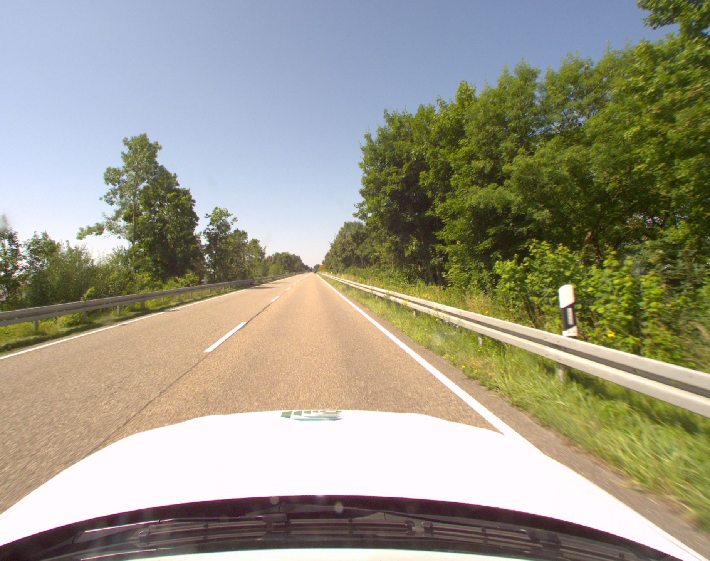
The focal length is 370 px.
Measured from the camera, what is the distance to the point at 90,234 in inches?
1231

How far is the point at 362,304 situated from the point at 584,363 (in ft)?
40.5

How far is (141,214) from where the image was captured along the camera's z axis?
122 ft

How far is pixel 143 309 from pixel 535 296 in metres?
13.7

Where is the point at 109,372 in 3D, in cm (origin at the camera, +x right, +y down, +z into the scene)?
(-378, 141, 533)

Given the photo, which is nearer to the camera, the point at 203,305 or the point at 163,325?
the point at 163,325

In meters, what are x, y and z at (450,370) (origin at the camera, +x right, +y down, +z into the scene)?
(1.38, 1.33, 5.92)

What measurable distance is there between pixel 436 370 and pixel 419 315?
466 centimetres

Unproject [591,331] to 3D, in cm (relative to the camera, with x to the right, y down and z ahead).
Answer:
(368, 79, 651)

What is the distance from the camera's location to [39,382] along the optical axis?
16.0 ft

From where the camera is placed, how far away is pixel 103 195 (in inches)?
1265

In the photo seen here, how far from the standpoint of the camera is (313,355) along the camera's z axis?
6.65 m

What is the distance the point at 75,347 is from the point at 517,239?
619 inches

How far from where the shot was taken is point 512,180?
45.3ft

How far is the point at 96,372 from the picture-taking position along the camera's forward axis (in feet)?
17.7

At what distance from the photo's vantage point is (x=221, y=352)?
6893 mm

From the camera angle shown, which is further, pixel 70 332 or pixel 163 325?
pixel 163 325

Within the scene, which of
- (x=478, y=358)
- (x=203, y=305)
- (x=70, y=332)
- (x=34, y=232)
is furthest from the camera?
(x=34, y=232)

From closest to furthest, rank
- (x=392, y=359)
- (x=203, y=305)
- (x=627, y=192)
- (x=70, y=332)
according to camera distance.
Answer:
(x=392, y=359) → (x=70, y=332) → (x=627, y=192) → (x=203, y=305)

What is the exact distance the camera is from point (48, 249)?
834 inches

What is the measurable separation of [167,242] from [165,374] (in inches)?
1365

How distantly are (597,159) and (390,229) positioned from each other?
16445mm

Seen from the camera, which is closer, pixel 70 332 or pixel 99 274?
pixel 70 332
